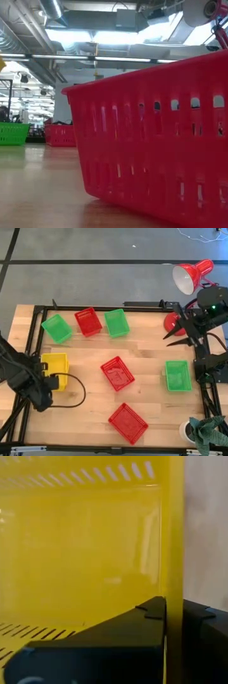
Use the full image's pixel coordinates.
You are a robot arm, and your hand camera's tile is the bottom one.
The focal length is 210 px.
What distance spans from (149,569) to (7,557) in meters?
0.171

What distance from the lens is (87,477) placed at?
21.1 cm

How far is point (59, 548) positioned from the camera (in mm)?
242

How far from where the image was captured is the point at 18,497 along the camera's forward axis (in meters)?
0.255

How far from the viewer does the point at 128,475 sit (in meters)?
0.197

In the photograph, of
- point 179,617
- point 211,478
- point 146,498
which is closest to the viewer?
point 179,617

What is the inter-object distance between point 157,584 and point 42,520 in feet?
0.491

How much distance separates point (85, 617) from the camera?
233 millimetres

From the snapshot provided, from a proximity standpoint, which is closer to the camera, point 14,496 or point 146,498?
point 146,498

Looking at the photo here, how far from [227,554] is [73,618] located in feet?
0.672

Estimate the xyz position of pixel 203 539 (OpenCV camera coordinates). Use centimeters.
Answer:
(11.5, -4.0, 25.1)

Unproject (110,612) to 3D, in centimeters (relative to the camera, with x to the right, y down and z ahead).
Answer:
(-0.4, 4.6, 22.5)

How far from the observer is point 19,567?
0.259m

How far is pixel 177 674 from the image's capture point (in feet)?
0.243

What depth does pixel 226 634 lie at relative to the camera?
4.4 cm

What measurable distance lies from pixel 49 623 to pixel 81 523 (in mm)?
120

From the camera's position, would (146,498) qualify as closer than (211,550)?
Yes
